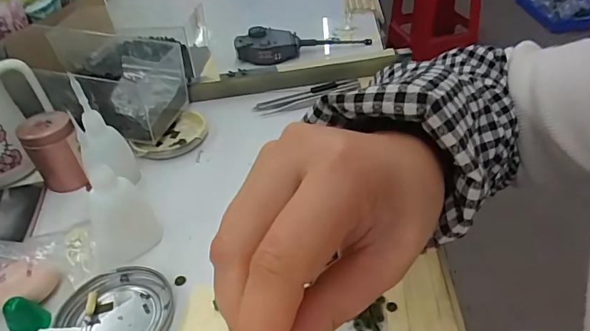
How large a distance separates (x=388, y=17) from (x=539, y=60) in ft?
6.95

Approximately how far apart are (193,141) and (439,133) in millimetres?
325

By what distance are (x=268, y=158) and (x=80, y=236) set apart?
0.26 m

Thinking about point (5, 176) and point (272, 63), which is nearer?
point (5, 176)

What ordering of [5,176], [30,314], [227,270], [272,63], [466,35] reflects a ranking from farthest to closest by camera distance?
[466,35] > [272,63] > [5,176] > [30,314] > [227,270]

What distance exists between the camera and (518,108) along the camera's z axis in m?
0.31

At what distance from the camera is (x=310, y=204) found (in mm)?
134

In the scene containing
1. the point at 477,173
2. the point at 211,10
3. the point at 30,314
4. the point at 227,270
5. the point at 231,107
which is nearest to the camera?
the point at 227,270

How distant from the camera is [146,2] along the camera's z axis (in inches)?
38.36

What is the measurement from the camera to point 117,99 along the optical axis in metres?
0.47

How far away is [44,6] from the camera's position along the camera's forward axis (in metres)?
0.58

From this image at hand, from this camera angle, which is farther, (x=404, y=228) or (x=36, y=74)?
(x=36, y=74)

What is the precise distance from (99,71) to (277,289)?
485 mm

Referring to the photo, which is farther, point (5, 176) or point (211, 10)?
point (211, 10)

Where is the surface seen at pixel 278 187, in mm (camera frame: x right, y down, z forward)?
(-5, 7, 148)

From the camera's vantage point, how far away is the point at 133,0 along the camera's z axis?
0.97 metres

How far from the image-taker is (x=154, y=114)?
46.5 cm

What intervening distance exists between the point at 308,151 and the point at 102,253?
10.14 inches

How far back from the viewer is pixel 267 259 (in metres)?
0.13

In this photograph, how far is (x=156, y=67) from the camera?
1.640 feet

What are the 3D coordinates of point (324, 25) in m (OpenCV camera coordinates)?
(0.082, -0.375, 1.184)

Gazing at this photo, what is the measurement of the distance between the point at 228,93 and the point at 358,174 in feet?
1.41

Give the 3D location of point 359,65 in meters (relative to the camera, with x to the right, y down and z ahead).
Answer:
(0.080, -0.123, 0.542)
